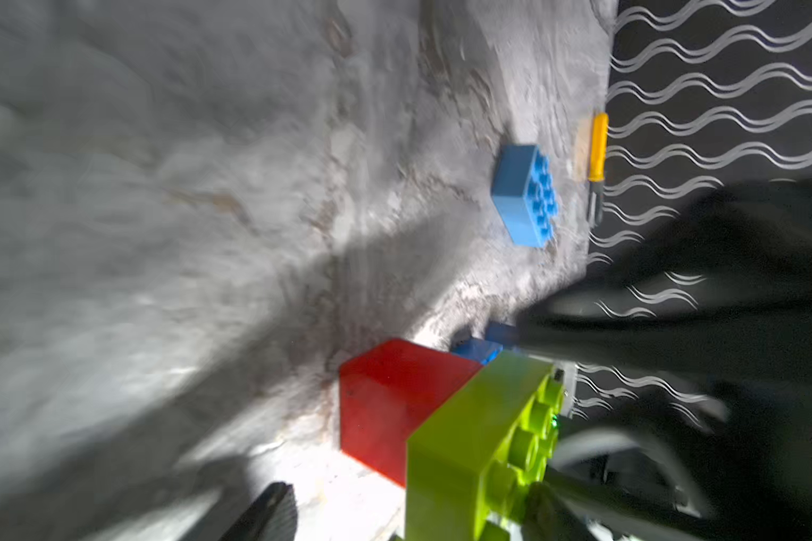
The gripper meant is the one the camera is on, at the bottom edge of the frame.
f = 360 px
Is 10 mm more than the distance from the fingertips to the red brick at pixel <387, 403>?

no

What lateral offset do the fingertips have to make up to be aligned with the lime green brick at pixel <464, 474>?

0.012 m right to line up with the lime green brick at pixel <464, 474>.

